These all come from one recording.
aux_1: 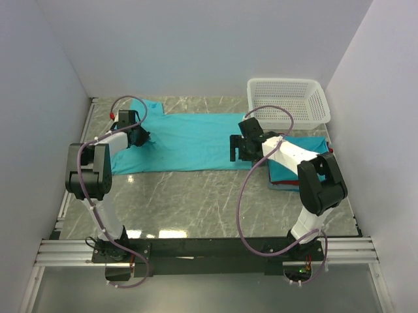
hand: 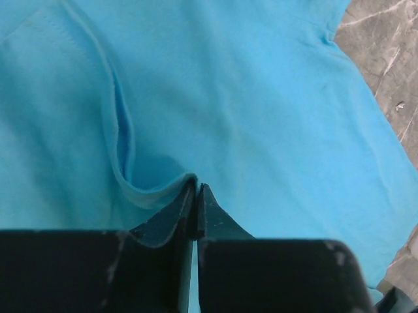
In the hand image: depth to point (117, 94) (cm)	14.1
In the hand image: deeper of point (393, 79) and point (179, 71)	point (393, 79)
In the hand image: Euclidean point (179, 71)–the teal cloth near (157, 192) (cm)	7.6
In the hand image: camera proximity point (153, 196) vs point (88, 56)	point (88, 56)
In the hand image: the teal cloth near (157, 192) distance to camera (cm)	16.0
